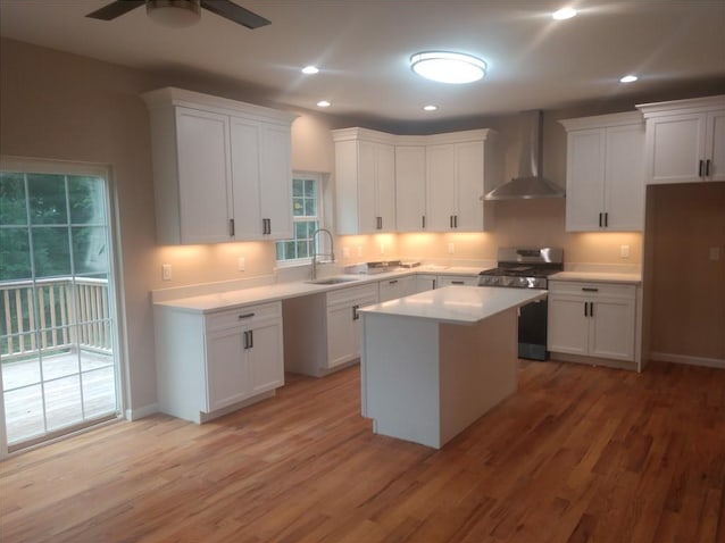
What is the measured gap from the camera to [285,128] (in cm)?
493

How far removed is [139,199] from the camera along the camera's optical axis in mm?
4109

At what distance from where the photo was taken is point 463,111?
19.6ft

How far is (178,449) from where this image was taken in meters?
3.59

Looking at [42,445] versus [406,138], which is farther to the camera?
[406,138]

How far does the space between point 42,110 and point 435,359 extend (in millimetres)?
2995

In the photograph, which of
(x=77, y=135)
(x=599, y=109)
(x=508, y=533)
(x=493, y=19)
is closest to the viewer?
(x=508, y=533)

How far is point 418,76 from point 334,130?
1721 millimetres

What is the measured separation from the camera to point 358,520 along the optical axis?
2723 millimetres

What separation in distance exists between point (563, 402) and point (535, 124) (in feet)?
10.1

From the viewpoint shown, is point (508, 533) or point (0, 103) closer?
point (508, 533)

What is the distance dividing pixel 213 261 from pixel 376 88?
6.79ft

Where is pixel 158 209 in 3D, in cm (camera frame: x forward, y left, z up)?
(419, 157, 48)

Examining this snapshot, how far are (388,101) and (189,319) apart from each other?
9.37 feet

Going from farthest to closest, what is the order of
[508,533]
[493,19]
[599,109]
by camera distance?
[599,109]
[493,19]
[508,533]

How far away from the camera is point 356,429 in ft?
12.7

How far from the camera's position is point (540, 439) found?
367 centimetres

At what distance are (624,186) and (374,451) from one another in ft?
11.9

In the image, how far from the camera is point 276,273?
5.28 meters

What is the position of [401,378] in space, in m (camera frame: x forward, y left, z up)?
(3.62, -0.26, -0.71)

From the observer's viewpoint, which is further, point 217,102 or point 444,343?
point 217,102

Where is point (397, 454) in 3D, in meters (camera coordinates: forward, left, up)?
(3.46, -0.22, -1.17)

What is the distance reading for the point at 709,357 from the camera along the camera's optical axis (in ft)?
17.5
